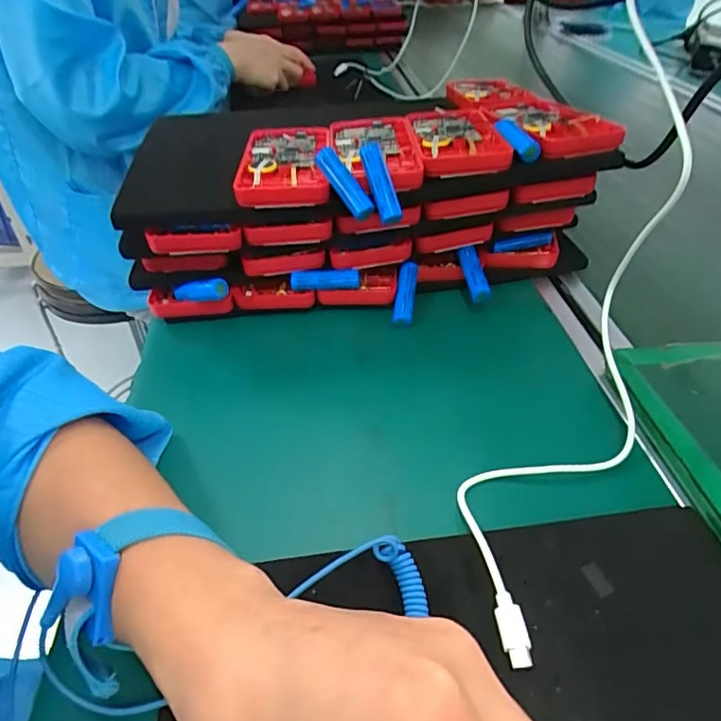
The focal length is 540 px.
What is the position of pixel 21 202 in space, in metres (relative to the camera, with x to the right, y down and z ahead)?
(-0.506, -0.235, 0.803)

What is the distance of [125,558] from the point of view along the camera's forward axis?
18.6cm

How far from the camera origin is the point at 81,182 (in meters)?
0.75

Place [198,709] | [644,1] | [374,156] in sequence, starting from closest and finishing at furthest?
[198,709] < [374,156] < [644,1]

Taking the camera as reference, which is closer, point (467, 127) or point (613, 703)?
point (613, 703)

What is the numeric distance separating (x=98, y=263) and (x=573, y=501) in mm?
772

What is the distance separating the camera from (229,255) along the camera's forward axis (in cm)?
38.6

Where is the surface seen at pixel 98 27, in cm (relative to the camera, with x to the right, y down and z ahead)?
(-29.7, -37.8, 61.0)

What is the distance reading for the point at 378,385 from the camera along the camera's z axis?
15.76 inches

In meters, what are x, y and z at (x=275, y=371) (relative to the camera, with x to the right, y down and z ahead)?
(-0.066, 0.008, 0.417)

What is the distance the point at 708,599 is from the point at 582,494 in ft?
0.24

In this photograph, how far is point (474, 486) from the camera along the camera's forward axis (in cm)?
29.0

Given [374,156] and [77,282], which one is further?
[77,282]

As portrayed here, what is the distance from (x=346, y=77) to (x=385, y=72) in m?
0.09

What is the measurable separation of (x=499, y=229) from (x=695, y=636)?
0.954ft

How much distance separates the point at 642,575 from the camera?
0.24 m

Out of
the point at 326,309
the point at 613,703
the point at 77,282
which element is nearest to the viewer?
the point at 613,703

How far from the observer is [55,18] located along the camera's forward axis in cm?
58.7

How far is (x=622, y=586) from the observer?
238 millimetres

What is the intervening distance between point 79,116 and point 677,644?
0.74m

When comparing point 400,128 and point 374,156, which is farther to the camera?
point 400,128

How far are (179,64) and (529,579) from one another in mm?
764

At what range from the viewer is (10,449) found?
23.5 cm
